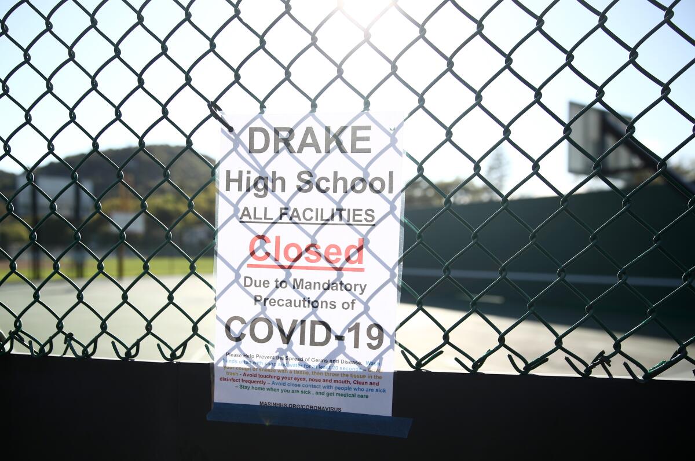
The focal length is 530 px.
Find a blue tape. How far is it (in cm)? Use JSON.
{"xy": [310, 419], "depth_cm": 62.3}
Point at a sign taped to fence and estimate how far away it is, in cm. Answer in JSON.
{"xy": [308, 262], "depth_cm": 62.2}
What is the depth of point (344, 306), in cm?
62.1
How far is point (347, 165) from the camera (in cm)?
61.8
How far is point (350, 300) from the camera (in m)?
0.620
